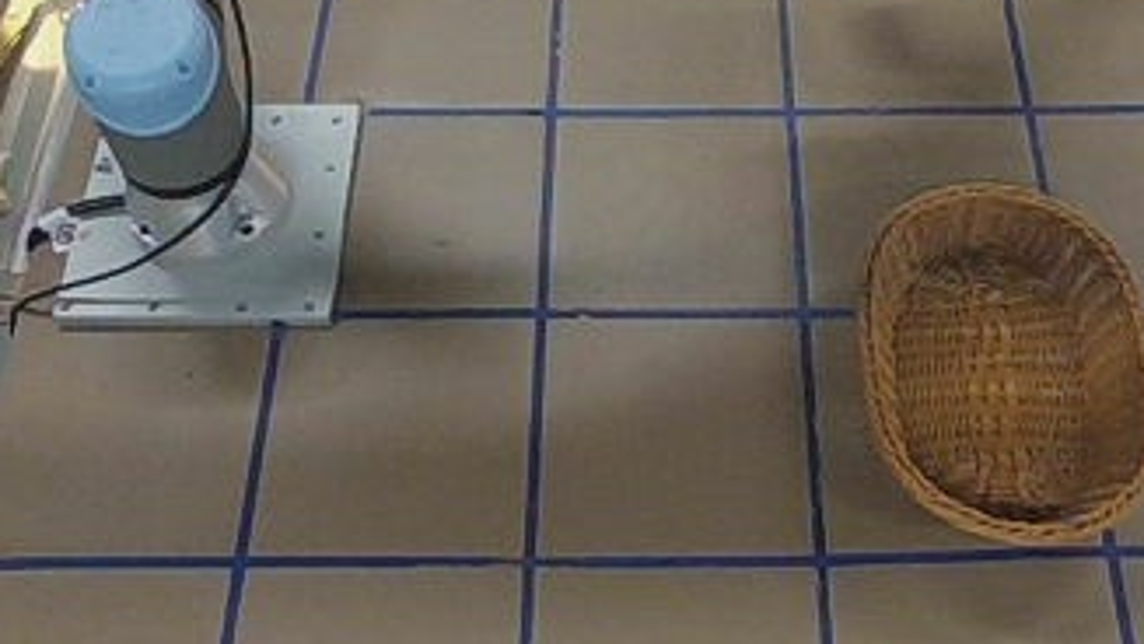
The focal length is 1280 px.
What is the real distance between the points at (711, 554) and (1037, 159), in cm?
52.8
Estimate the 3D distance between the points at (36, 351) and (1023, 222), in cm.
90.3
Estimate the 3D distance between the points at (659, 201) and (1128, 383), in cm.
46.6
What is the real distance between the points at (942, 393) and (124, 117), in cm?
71.8
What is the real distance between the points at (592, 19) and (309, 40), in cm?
29.9
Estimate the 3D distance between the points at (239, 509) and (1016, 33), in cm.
90.9
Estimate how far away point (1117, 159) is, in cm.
126.6
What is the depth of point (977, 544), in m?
1.064
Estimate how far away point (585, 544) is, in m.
1.075
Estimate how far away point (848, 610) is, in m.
1.043
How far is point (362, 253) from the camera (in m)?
1.220
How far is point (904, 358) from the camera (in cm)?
113.8
